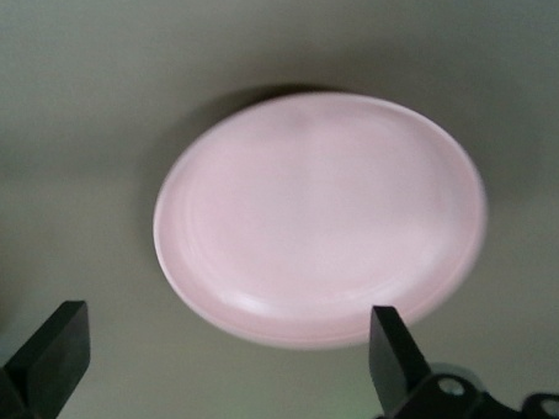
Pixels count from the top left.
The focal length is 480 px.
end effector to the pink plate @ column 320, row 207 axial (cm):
13.8
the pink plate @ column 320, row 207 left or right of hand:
right
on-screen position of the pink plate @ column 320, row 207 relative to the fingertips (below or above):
above
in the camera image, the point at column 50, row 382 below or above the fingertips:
below
